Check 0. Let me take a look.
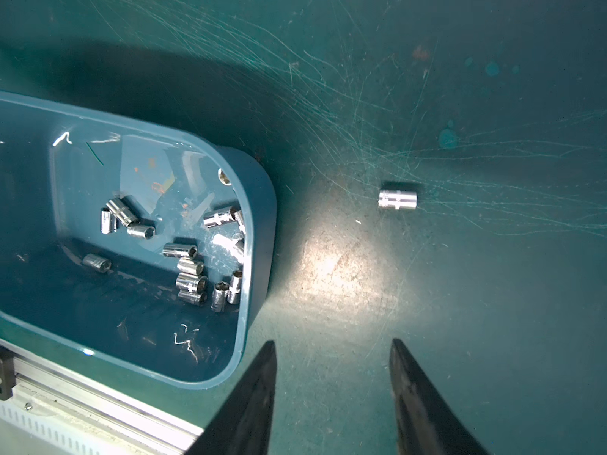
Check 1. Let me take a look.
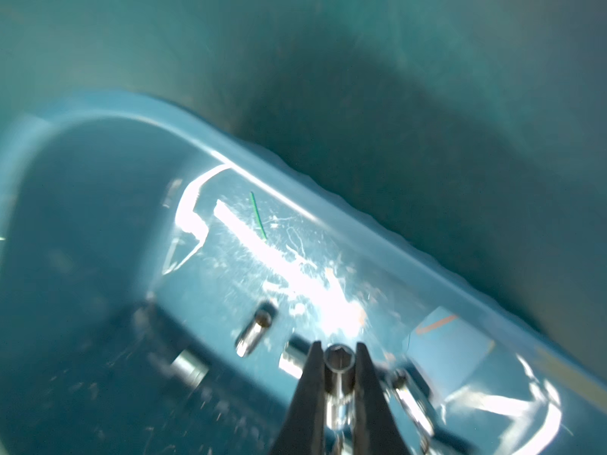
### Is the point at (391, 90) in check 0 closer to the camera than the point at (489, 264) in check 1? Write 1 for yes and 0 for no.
0

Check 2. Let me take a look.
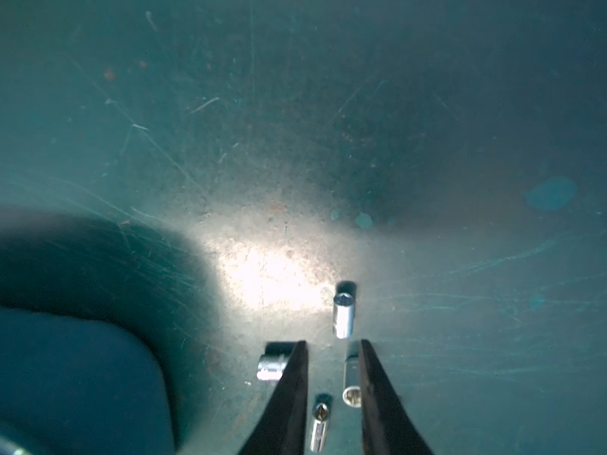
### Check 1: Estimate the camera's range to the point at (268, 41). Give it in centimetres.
11.4 centimeters

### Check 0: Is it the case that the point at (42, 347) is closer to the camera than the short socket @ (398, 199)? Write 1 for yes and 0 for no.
0

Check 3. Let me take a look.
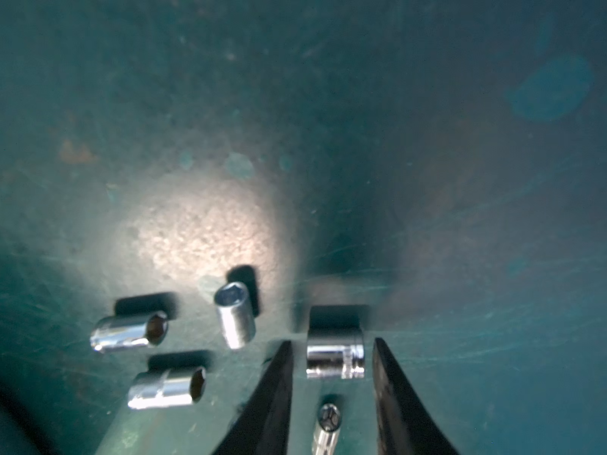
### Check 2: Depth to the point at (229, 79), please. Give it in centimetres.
11.6 centimeters

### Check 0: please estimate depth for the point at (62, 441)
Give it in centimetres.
37.2 centimeters

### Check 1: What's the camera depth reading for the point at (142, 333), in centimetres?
15.6 centimeters

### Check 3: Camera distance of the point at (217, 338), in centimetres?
10.8 centimeters

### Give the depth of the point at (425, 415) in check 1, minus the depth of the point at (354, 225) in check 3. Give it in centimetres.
5.1 centimeters

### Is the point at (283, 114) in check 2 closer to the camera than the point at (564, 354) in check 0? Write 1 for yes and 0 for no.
1

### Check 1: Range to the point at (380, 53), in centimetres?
10.4 centimeters

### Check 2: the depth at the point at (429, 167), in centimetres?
11.2 centimeters

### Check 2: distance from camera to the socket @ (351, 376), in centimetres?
14.2 centimeters

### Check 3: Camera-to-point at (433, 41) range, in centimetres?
5.7 centimeters

